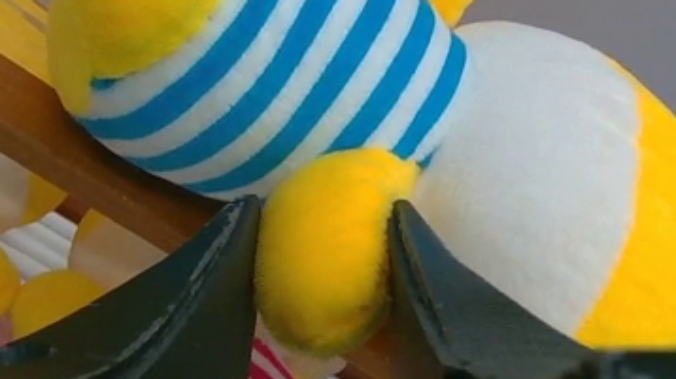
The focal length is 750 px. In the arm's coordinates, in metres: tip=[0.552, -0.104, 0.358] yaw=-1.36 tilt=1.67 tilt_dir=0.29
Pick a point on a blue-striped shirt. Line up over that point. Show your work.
Blue-striped shirt: at (323, 53)
Where the gripper would land: (326, 212)
Gap right in the image ≈ -0.013 m
Gap up in the image ≈ 0.023 m
Image right, in the arm's axes = (cos(yaw), sin(yaw)) = (cos(-1.36), sin(-1.36)) = (0.209, -0.978)
Image up, in the arm's axes = (-sin(yaw), cos(yaw)) = (0.978, 0.209)
Move = gap right × image right + gap up × image up = -0.013 × (0.209, -0.978) + 0.023 × (0.978, 0.209) = (0.020, 0.018) m
Goal = tip + move = (0.552, -0.104) + (0.020, 0.018) = (0.572, -0.086) m
Length of the move = √(0.020² + 0.018²) = 0.027 m
Already lined up (within 0.02 m)? 0.027 ≥ 0.02, so no
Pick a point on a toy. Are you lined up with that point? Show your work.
Toy: at (244, 44)
Where the gripper would land: (326, 212)
Gap right in the image ≈ -0.028 m
Gap up in the image ≈ 0.020 m
Image right, in the arm's axes = (cos(yaw), sin(yaw)) = (cos(-1.36), sin(-1.36)) = (0.209, -0.978)
Image up, in the arm's axes = (-sin(yaw), cos(yaw)) = (0.978, 0.209)
Move = gap right × image right + gap up × image up = -0.028 × (0.209, -0.978) + 0.020 × (0.978, 0.209) = (0.014, 0.032) m
Goal = tip + move = (0.552, -0.104) + (0.014, 0.032) = (0.566, -0.072) m
Length of the move = √(0.014² + 0.032²) = 0.035 m
Lined up (within 0.02 m)? 0.035 ≥ 0.02, so no
